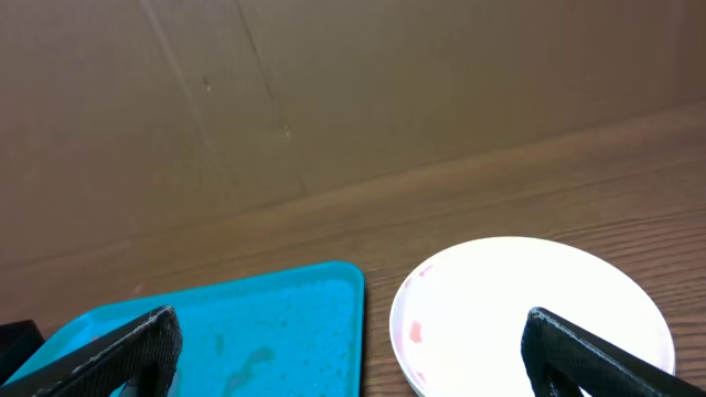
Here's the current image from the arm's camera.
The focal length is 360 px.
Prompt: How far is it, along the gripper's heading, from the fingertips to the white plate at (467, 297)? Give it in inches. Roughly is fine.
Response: About 7 inches.

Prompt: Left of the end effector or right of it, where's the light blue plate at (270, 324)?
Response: Left.

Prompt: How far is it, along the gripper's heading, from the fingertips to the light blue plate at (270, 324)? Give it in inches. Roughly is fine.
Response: About 8 inches.

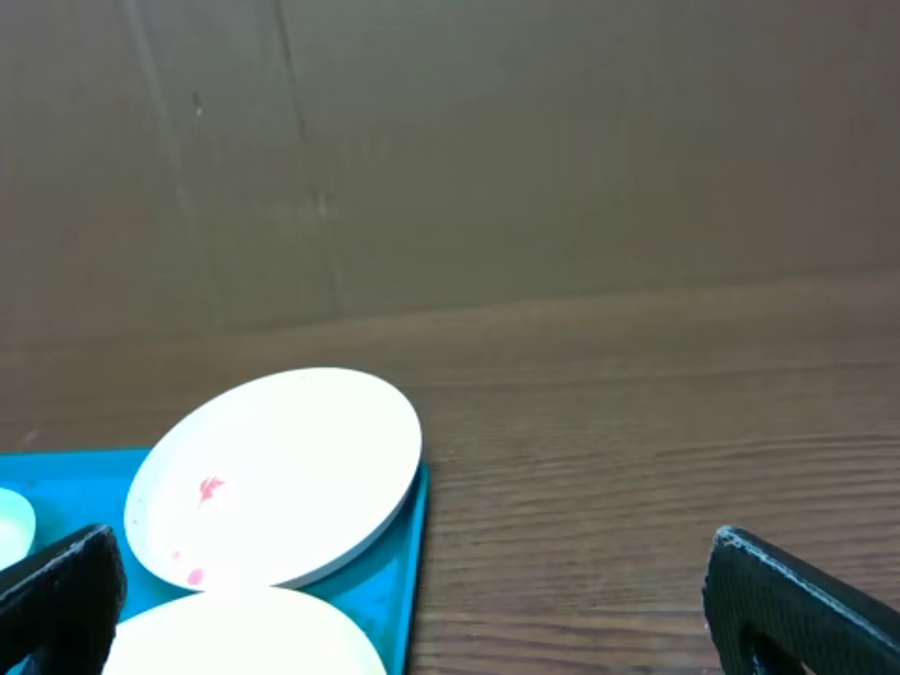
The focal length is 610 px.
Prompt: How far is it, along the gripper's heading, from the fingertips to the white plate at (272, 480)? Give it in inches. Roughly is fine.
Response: About 10 inches.

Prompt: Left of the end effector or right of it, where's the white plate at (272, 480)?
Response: Left.

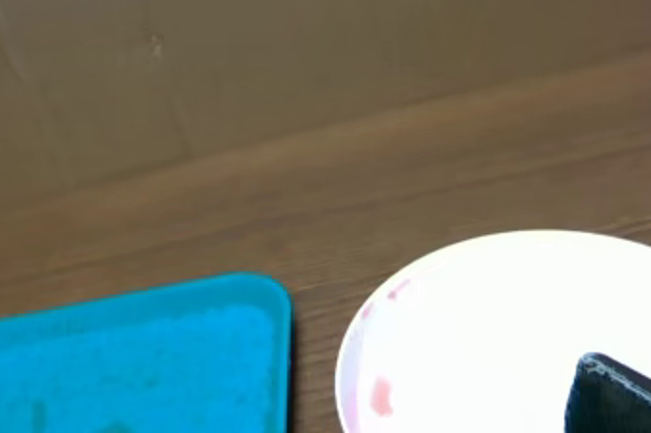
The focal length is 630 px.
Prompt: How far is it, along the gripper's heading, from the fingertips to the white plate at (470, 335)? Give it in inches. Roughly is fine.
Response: About 7 inches.

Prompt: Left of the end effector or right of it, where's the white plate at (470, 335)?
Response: Right.

